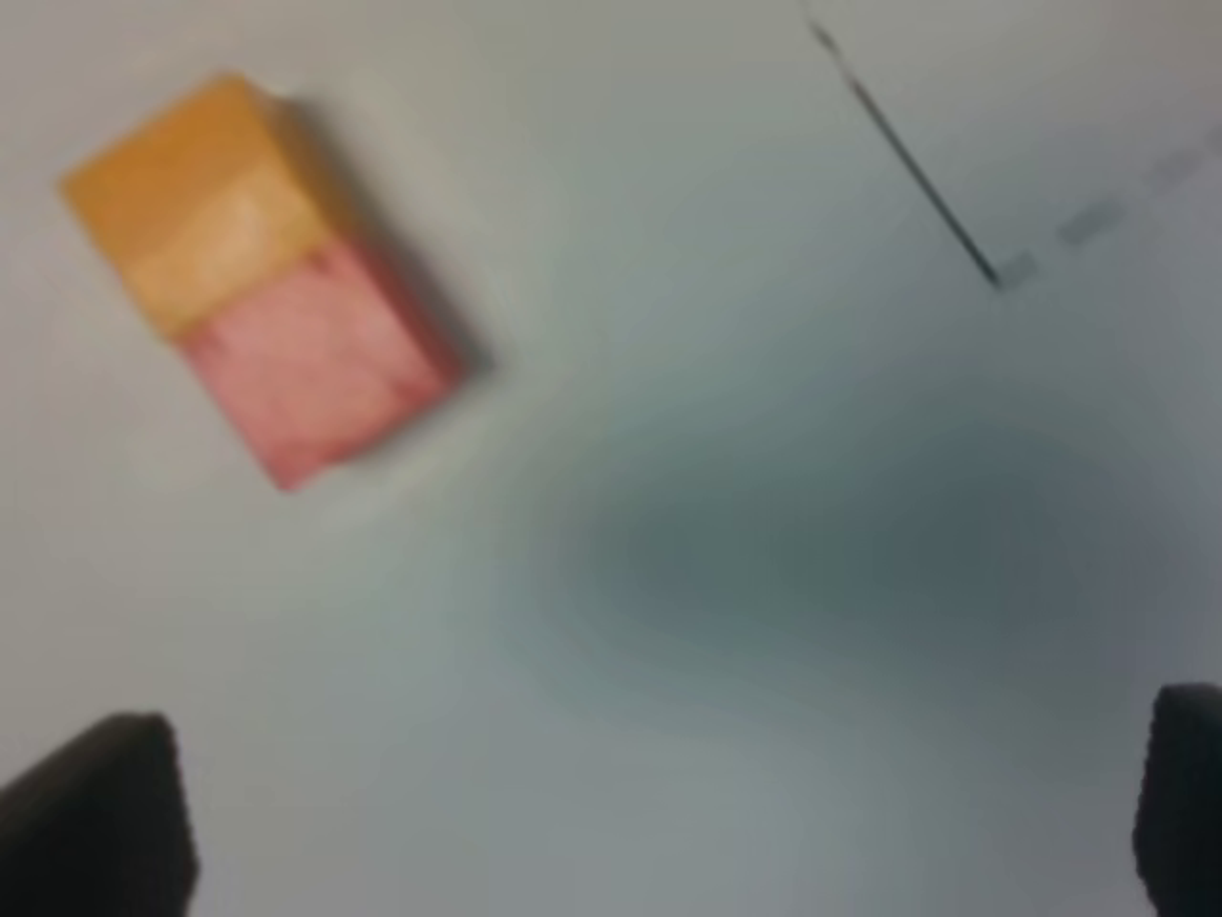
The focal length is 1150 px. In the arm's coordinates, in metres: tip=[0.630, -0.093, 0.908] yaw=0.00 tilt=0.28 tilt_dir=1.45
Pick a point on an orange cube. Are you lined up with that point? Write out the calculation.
Orange cube: at (191, 201)
Going straight down, the gripper lands at: (603, 516)
Offset right in the image ≈ -0.082 m
Offset up in the image ≈ 0.070 m
Image right, in the arm's axes = (cos(yaw), sin(yaw)) = (cos(0.00), sin(0.00)) = (1.000, 0.000)
Image up, in the arm's axes = (-sin(yaw), cos(yaw)) = (0.000, 1.000)
Move = offset right × image right + offset up × image up = -0.082 × (1.000, 0.000) + 0.070 × (0.000, 1.000) = (-0.082, 0.070) m
Target = tip + move = (0.630, -0.093) + (-0.082, 0.070) = (0.548, -0.023) m
Length of the move = √((-0.082)² + 0.070²) = 0.108 m
Lined up (within 0.02 m)? 0.108 ≥ 0.02, so no
